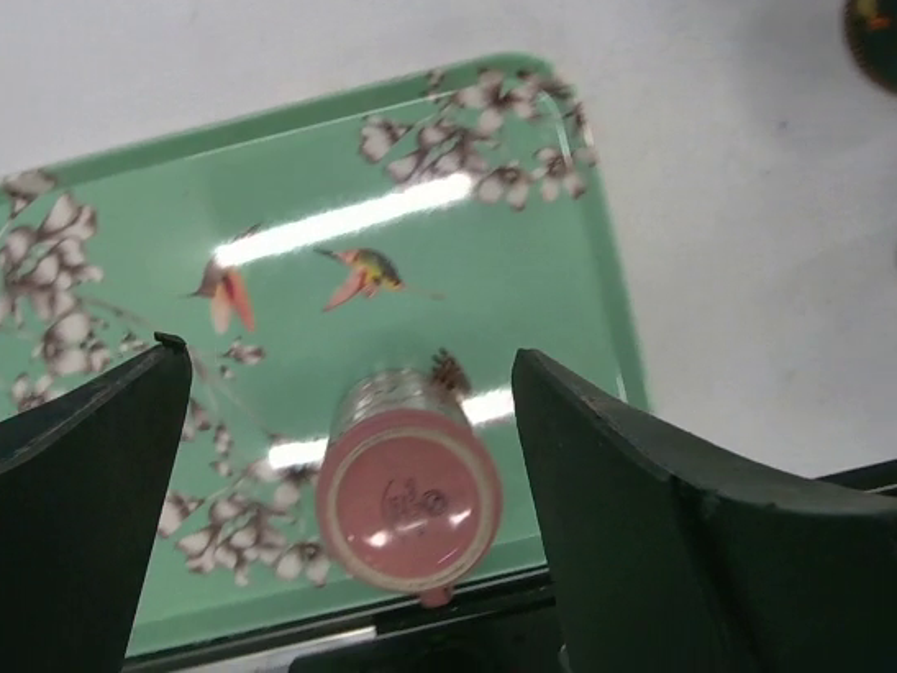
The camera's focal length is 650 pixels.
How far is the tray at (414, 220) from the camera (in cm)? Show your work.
Physical size ≈ 31.5 cm
Edge pixels: (214, 127), (334, 611)
Size in the image = √((334 - 214)² + (611 - 127)²) = 499 px
Distance from the camera = focal length · physical size / size in the image = 650 · 31.5 / 499 = 41.0 cm
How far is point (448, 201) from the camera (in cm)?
40.1
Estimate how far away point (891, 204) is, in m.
0.397
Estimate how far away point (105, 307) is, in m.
0.407
